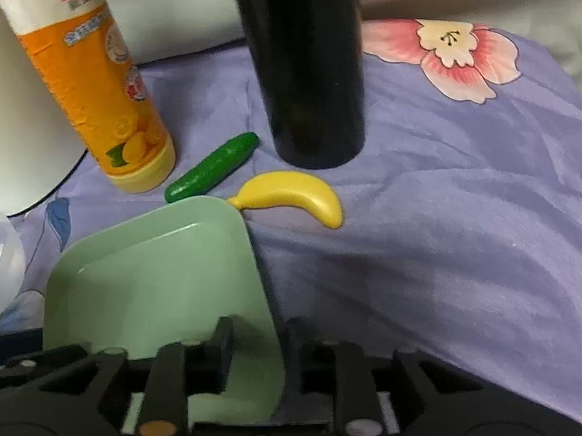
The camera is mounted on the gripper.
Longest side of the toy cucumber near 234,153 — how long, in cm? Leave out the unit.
7.5
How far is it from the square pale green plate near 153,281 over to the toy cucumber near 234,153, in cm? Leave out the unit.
9.9
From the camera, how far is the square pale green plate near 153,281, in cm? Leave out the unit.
20.1
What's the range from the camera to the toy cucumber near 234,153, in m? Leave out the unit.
0.228
